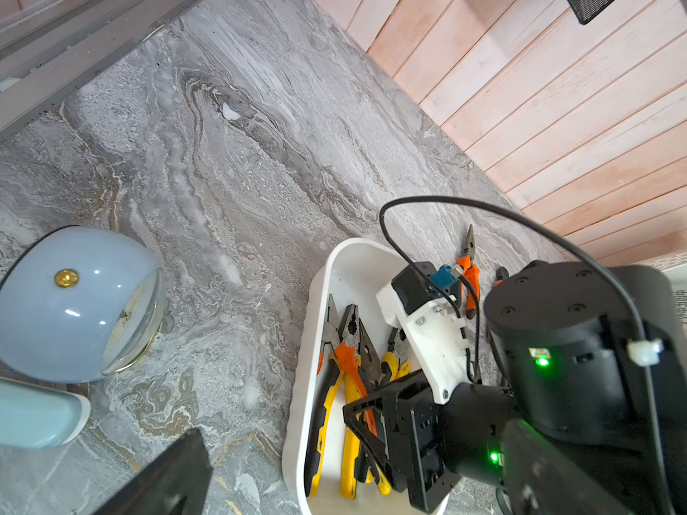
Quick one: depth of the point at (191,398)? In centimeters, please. 25.5 cm
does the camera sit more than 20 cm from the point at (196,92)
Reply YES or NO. YES
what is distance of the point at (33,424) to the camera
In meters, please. 0.173 m
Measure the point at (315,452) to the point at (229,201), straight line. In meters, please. 0.245 m
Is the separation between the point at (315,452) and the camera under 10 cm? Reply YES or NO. NO
